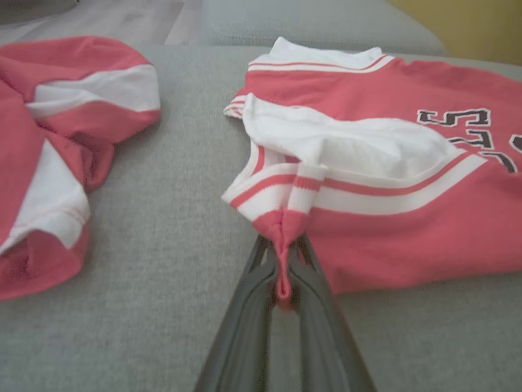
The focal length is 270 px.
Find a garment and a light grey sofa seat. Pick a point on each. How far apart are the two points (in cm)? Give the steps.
Garment: pixel (43, 101), depth: about 15.0 cm
Light grey sofa seat: pixel (347, 25), depth: about 55.3 cm
Offset across the image: about 40.7 cm
Depth offset = 55.3 - 15.0 = 40.3 cm
Straight-line distance = sqrt(offset across the image^2 + depth offset^2) = sqrt(40.7^2 + 40.3^2) = 57.3 cm
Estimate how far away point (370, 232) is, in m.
0.137
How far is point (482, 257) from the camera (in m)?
0.132
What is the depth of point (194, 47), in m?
0.326
